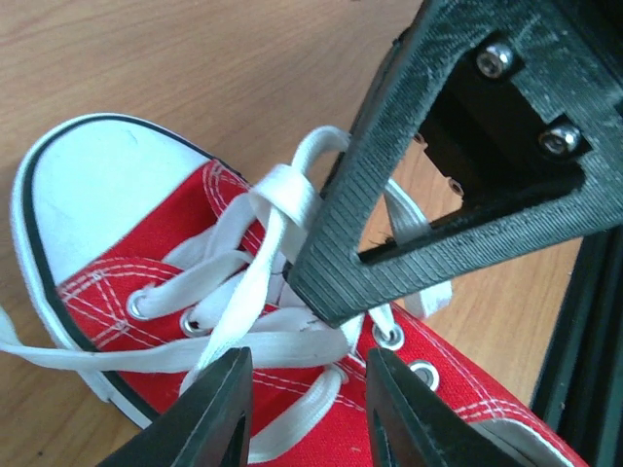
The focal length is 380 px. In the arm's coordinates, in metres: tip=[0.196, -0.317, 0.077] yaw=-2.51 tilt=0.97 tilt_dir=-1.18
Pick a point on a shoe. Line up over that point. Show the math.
Shoe: pixel (152, 255)
Where the gripper would land: (282, 384)
Offset right in the image ≈ -0.045 m
Offset up in the image ≈ 0.037 m
Image right, in the arm's axes = (cos(yaw), sin(yaw)) = (cos(-2.51), sin(-2.51)) = (-0.807, -0.590)
Image up, in the arm's axes = (-sin(yaw), cos(yaw)) = (0.590, -0.807)
Move = offset right × image right + offset up × image up = -0.045 × (-0.807, -0.590) + 0.037 × (0.590, -0.807) = (0.058, -0.003) m
Target = tip + move = (0.196, -0.317) + (0.058, -0.003) = (0.254, -0.320) m
Length of the move = √(0.058² + (-0.003)²) = 0.058 m
Lined up already (within 0.02 m)? 0.058 ≥ 0.02, so no
